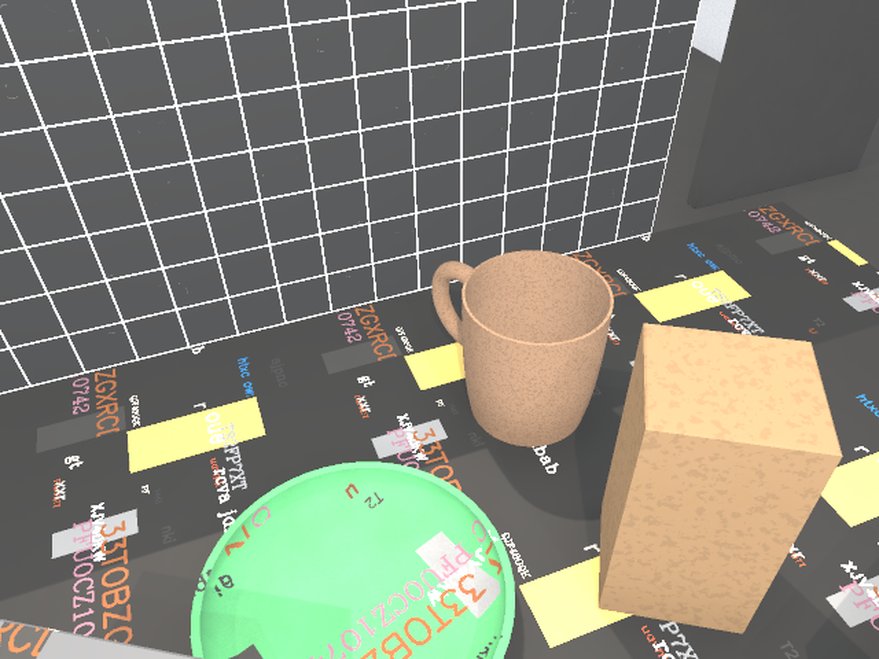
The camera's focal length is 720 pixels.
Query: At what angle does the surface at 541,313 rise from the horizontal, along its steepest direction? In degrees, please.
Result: 87
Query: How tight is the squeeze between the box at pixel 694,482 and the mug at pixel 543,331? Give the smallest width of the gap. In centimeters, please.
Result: 3.9
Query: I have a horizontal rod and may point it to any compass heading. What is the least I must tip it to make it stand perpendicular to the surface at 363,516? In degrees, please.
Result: 90
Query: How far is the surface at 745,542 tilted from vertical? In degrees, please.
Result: 0
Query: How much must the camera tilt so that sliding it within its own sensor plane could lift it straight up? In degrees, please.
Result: 42
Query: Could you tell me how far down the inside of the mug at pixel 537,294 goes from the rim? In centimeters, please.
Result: 7.5
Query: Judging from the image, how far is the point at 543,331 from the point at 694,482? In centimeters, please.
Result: 17.4
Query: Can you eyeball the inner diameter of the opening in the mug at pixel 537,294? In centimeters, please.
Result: 7.0
